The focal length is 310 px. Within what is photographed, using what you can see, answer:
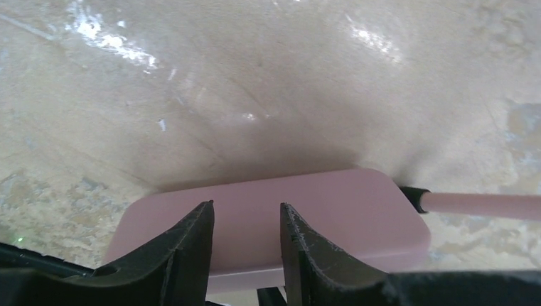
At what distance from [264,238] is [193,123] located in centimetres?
8.2

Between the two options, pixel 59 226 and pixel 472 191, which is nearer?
pixel 59 226

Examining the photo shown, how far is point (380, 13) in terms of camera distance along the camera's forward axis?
0.169 m

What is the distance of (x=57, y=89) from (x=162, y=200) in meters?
0.086

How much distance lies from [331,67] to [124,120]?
0.128m

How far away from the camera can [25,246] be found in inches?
8.60

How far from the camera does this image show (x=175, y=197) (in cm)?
19.1

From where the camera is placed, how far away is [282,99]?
18.7 centimetres

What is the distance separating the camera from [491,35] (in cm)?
18.3

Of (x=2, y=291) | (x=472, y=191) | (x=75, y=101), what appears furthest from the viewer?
(x=472, y=191)

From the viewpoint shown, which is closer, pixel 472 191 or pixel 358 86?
pixel 358 86

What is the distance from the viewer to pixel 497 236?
0.897 ft

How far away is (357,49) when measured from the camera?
0.177 meters

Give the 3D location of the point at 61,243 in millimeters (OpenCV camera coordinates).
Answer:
(-156, 67, 221)

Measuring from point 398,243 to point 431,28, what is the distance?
122 millimetres

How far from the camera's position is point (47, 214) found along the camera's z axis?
207mm

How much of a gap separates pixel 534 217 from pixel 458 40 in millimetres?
105

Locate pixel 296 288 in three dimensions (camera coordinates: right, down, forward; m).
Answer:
(0.007, 0.037, 0.084)

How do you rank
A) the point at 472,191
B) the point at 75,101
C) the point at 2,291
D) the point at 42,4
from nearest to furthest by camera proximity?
the point at 2,291
the point at 42,4
the point at 75,101
the point at 472,191

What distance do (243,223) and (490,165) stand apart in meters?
0.194

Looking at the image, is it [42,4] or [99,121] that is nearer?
[42,4]

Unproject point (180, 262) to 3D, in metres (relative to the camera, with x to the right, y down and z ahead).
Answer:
(-0.024, 0.029, 0.080)

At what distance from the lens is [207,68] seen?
172mm
